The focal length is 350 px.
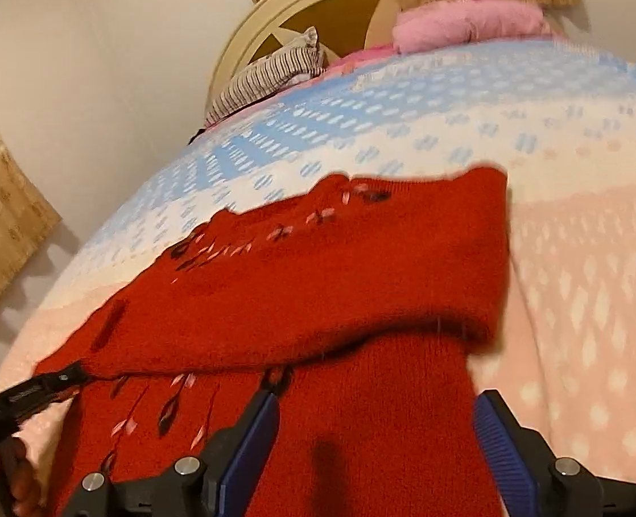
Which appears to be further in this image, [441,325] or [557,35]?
[557,35]

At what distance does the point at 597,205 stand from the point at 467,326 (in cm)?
14.8

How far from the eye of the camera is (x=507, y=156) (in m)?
0.274

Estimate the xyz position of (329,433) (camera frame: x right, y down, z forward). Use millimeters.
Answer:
(3, 75, 139)

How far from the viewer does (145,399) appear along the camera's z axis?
214 mm

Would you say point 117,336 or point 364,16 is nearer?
point 117,336

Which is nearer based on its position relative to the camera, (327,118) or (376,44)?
(327,118)

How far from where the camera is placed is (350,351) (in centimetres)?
16.9

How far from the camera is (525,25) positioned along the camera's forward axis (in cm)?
81.3

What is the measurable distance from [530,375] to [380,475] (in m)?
0.077

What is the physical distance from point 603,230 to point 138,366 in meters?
0.343

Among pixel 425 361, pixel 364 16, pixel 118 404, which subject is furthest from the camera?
pixel 364 16

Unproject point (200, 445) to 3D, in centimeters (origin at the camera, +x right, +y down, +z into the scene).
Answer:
(-6.8, 9.8, 16.4)

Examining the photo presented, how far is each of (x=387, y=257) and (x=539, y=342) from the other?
10.2 cm

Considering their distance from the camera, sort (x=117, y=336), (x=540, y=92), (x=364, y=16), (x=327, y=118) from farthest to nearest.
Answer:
(x=364, y=16)
(x=327, y=118)
(x=540, y=92)
(x=117, y=336)

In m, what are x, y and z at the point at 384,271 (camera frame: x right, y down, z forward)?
(0.038, 0.007, 0.195)

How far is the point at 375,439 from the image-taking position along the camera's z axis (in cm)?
12.8

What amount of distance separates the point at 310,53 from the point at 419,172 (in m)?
1.398

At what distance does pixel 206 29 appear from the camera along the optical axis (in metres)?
1.616

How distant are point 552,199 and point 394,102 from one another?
41.0 cm

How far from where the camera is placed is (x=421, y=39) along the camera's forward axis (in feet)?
3.169

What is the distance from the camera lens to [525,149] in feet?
0.887

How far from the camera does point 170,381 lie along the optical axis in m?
0.217
